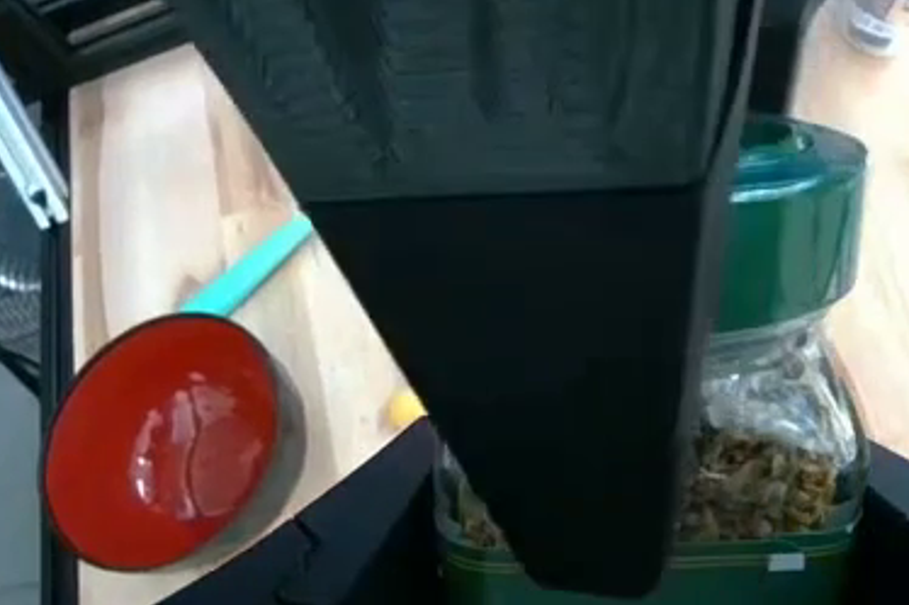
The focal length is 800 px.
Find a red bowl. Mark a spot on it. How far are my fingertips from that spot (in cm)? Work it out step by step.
Where the fingertips would meet: pixel (635, 457), depth ≈ 10.9 cm
Red bowl: pixel (171, 416), depth ≈ 36.9 cm
Forward = object depth - fingertip depth = 36.9 - 10.9 = 26.0 cm
Right of the fingertips ≈ -19.1 cm
Down from the fingertips ≈ 2.6 cm
Straight-line distance = √(forward² + right² + down²) = √(26.0² + (-19.1)² + 2.6²) = 32.4 cm
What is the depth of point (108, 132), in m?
0.507
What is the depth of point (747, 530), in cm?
7.1
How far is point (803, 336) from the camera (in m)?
0.072
